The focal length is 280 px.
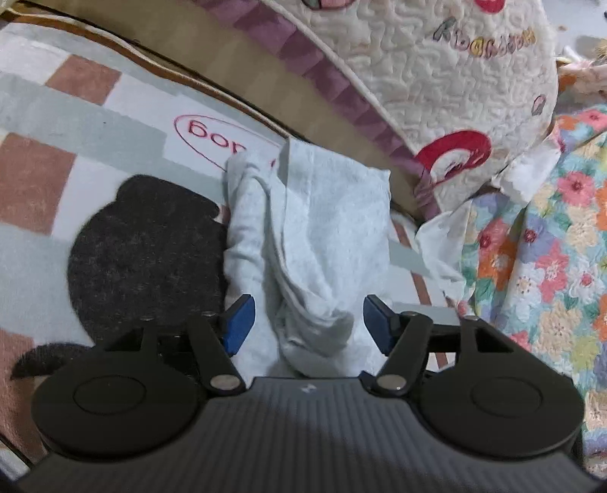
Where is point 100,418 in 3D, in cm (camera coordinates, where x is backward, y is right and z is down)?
(-4.0, -4.6, 4.0)

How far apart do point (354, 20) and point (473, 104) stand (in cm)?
26.0

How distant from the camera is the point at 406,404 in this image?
53 mm

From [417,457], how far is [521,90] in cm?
60.2

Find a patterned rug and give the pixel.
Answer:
(76, 125)

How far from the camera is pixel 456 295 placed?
68.3cm

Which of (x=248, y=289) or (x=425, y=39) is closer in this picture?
(x=248, y=289)

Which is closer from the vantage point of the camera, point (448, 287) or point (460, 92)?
point (460, 92)

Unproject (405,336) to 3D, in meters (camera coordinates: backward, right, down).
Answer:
(-0.083, 0.033, 0.031)

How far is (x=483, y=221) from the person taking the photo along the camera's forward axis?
629mm

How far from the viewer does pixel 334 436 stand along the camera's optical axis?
0.046 m

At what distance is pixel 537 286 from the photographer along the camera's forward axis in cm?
57.0

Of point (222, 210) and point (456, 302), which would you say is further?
point (456, 302)

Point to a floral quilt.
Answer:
(550,247)

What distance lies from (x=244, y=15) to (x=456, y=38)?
28.2 centimetres

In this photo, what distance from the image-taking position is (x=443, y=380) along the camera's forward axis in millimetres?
58

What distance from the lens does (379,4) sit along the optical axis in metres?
0.229

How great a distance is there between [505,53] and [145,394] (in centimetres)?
56.4

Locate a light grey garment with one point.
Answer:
[323,235]

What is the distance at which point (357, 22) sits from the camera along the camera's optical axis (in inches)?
9.73
